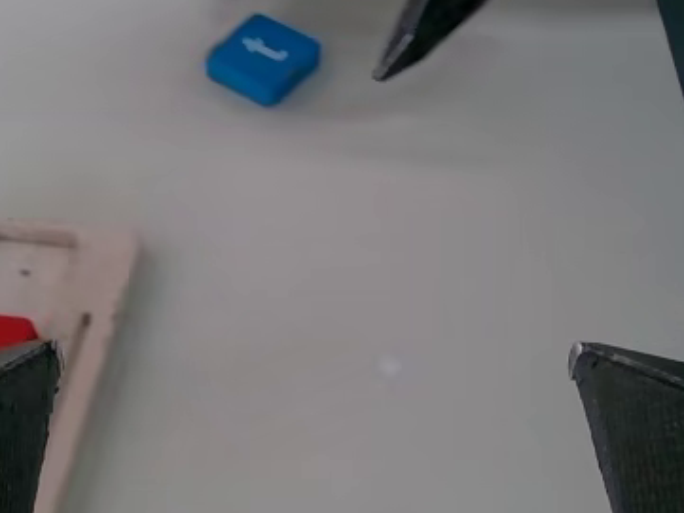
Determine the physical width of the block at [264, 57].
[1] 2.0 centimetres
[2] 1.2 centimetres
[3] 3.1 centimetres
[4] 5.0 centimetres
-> [3] 3.1 centimetres
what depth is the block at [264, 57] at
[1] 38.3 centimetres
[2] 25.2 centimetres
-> [2] 25.2 centimetres
